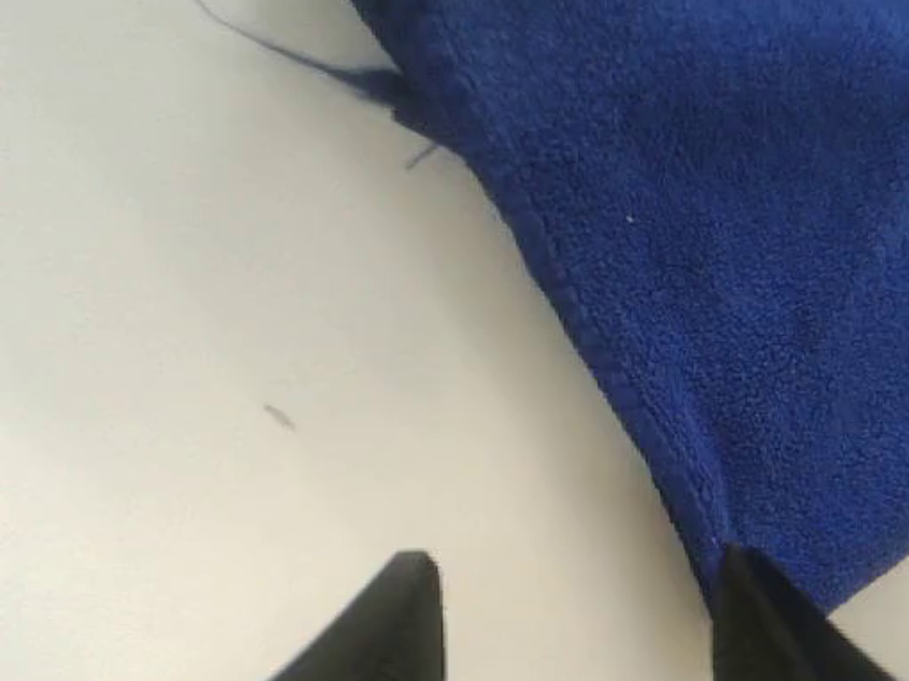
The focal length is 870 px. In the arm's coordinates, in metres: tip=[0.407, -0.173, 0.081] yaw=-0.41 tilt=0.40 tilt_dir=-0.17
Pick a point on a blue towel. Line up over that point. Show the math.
Blue towel: pixel (824, 228)
Where the gripper would land: (440, 445)
Gap right in the image ~ 0.083 m
Gap up in the image ~ 0.045 m
Image right, in the arm's axes = (cos(yaw), sin(yaw)) = (cos(-0.41), sin(-0.41)) = (0.917, -0.399)
Image up, in the arm's axes = (-sin(yaw), cos(yaw)) = (0.399, 0.917)
Move = gap right * image right + gap up * image up = 0.083 * (0.917, -0.399) + 0.045 * (0.399, 0.917) = (0.094, 0.008) m
New position = tip + move = (0.407, -0.173) + (0.094, 0.008) = (0.501, -0.165) m
Length of the move = sqrt(0.094**2 + 0.008**2) = 0.094 m
Already lined up (within 0.02 m)? 0.094 >= 0.02, so no
